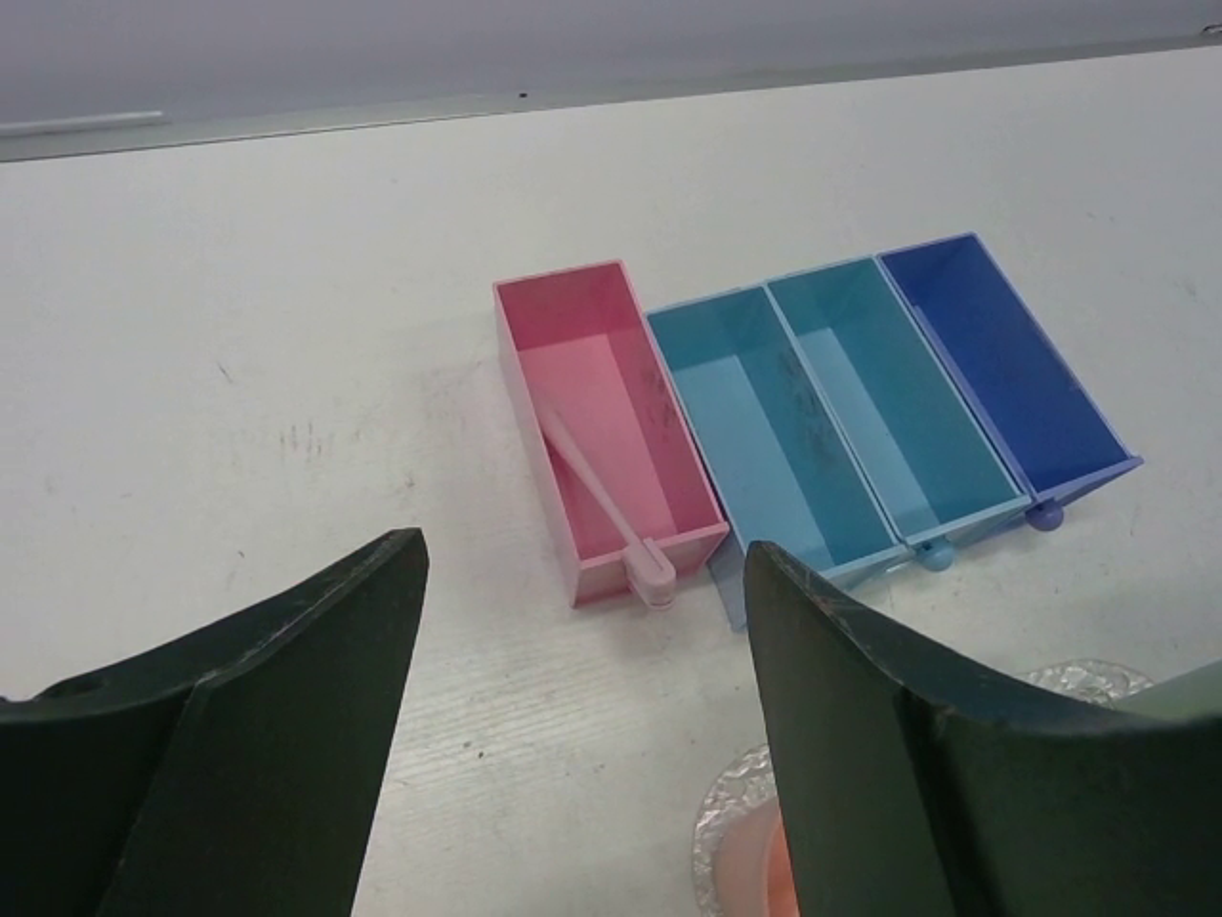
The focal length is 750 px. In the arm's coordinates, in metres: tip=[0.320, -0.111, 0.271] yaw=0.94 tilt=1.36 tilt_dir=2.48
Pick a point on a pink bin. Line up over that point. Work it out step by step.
Pink bin: pixel (579, 354)
Spot straight below the gripper: (544, 733)
Offset right in the picture ≈ 0.011 m
Offset up in the picture ≈ 0.221 m
Picture right, in the arm's axes = (cos(yaw), sin(yaw)) = (cos(0.94), sin(0.94)) = (0.590, 0.808)
Picture up, in the arm's axes = (-sin(yaw), cos(yaw)) = (-0.808, 0.590)
Move = offset right · picture right + offset up · picture up = 0.011 · (0.590, 0.808) + 0.221 · (-0.808, 0.590) = (-0.172, 0.139) m
Target = tip + move = (0.320, -0.111) + (-0.172, 0.139) = (0.148, 0.028) m
Length of the move = √((-0.172)² + 0.139²) = 0.221 m
Lined up to begin with (within 0.02 m)? 0.221 ≥ 0.02, so no
